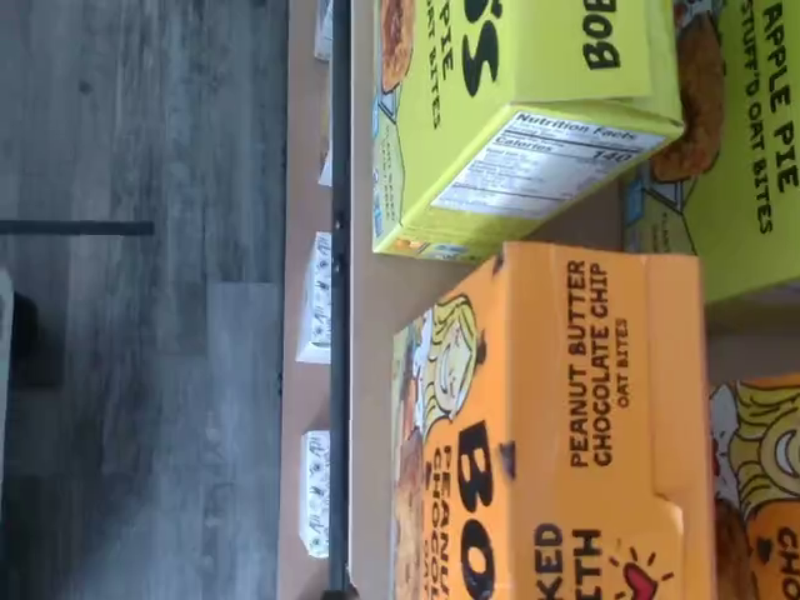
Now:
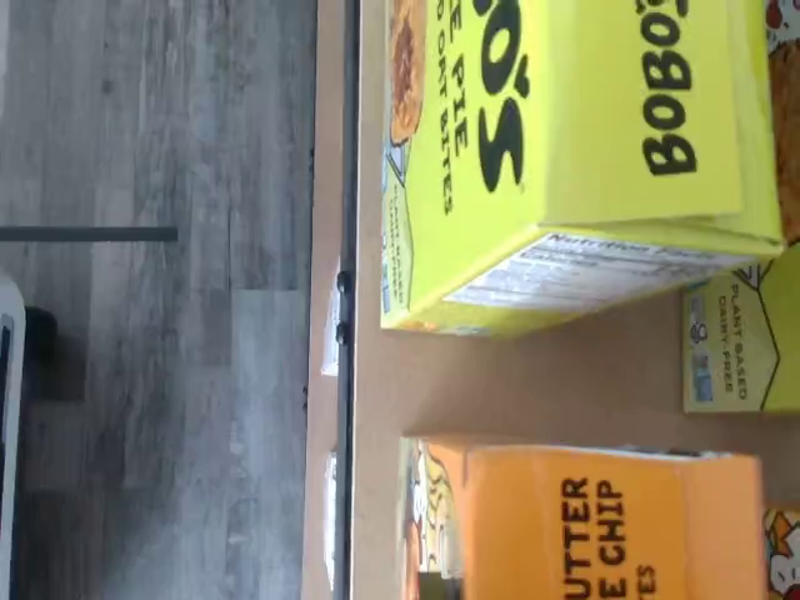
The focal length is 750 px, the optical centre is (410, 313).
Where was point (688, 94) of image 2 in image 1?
[613, 14]
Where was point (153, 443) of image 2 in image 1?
[130, 430]
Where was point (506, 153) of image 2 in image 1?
[485, 62]
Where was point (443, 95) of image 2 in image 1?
[431, 37]
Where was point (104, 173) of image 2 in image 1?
[81, 170]
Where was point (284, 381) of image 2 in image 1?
[258, 370]
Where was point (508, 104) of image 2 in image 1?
[486, 26]
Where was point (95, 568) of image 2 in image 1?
[74, 552]
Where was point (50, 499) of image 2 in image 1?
[29, 485]
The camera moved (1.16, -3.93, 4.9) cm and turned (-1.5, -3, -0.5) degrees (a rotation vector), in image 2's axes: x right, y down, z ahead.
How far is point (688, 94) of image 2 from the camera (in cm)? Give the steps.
Same point in image 1: (613, 14)
Lens distortion: small
Corrected for the turn = (613, 14) rotated by (1.5, 3, 0.5) degrees = (661, -12)
Shift in y = -12 - 94 = -106 px
Pixels from centre = -12 - 313 = -325 px
Depth = (focal length * move down - pixels from centre * move ahead) / shift = (750 * (-3.93) - (-325) * 4.9) / (-106) = (-2947.5 - (-1592.5)) / (-106) = -1355 / (-106) = 12.8 cm
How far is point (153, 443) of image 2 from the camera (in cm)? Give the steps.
Same point in image 1: (130, 430)
Lens distortion: small
Corrected for the turn = (130, 430) rotated by (1.5, 3, 0.5) degrees = (174, 406)
Shift in y = 406 - 443 = -37 px
Pixels from centre = 406 - 313 = 93 px
Depth = (focal length * move down - pixels from centre * move ahead) / shift = (750 * (-3.93) - 93 * 4.9) / (-37) = (-2947.5 - 455.7) / (-37) = -3403.2 / (-37) = 92.0 cm
